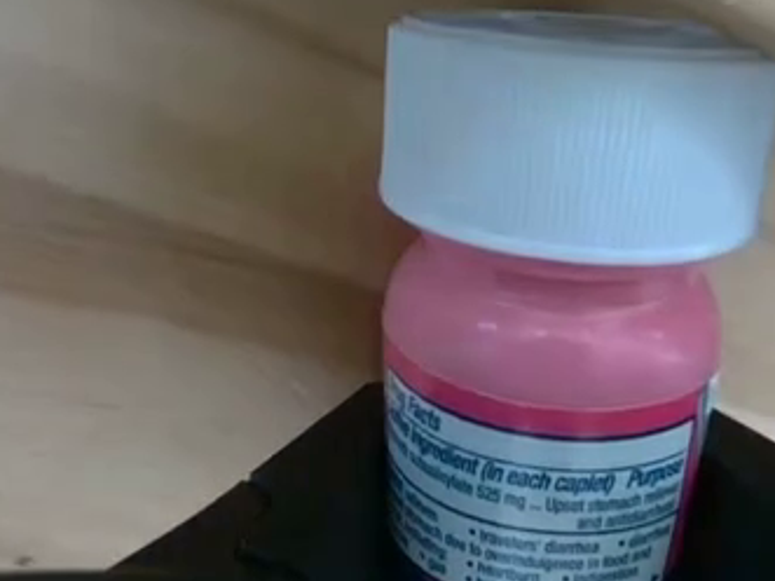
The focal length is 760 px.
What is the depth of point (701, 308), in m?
0.074
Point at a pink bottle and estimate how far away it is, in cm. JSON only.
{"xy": [581, 125], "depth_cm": 6.2}
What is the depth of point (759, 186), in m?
0.072
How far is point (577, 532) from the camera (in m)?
0.072
